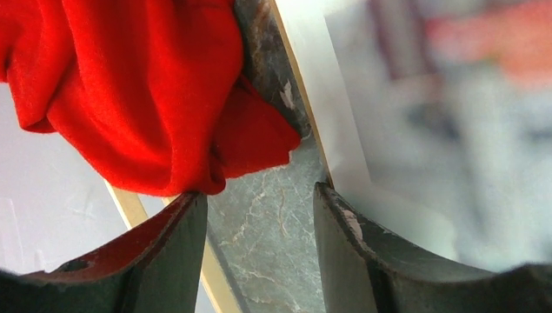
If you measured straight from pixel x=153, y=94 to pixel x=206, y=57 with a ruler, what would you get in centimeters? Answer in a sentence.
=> I get 2.4 cm.
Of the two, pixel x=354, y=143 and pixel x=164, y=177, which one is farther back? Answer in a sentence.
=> Pixel x=164, y=177 is deeper.
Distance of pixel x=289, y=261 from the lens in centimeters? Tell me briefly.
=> Approximately 19.4 cm.
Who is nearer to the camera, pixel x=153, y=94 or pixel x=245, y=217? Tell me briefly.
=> Should be pixel x=153, y=94.
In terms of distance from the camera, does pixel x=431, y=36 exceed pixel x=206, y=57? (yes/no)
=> No
